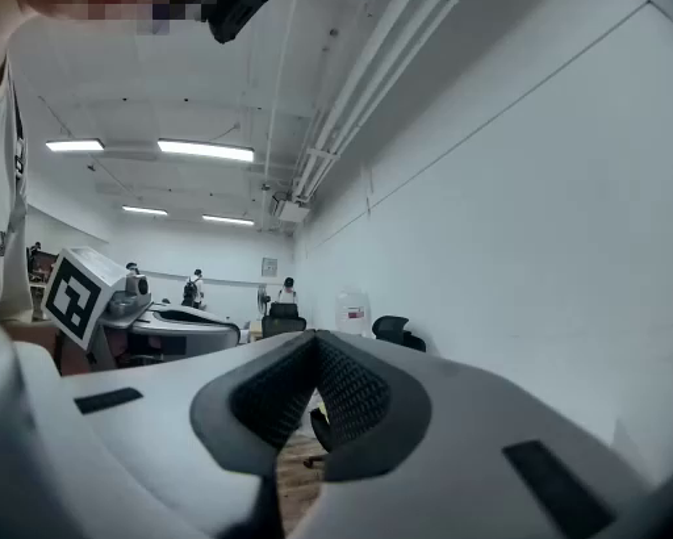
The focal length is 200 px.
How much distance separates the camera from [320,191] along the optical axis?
3809 millimetres

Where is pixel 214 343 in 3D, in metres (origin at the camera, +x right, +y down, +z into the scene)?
(-0.114, 0.075, 0.168)

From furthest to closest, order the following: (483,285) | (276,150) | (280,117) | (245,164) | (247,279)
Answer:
(247,279), (245,164), (276,150), (280,117), (483,285)

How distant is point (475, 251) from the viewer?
38.59 inches

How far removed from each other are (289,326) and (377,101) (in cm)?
240.6

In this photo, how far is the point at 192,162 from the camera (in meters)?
2.96

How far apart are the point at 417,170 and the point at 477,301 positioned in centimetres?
102.2

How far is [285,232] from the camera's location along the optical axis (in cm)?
638.7

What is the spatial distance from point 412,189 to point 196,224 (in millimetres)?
6427

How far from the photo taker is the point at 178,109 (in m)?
1.81

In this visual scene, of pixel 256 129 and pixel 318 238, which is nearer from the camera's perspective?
pixel 256 129

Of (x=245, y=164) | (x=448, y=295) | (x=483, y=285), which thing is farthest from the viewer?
(x=245, y=164)

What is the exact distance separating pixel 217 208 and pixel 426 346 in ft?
18.83

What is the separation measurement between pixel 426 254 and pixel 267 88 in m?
2.67

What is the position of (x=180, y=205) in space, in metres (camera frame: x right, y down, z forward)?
(-4.486, -1.721, 4.522)

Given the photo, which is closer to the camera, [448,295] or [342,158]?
[448,295]

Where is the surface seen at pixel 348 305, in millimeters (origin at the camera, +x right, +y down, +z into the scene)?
(123, 354, 1957)

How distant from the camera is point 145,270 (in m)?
4.61

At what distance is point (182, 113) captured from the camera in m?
1.90

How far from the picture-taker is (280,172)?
3393mm

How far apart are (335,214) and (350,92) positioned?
1885mm

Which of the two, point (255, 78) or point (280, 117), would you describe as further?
point (280, 117)

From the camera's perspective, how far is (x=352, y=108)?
1.36 meters
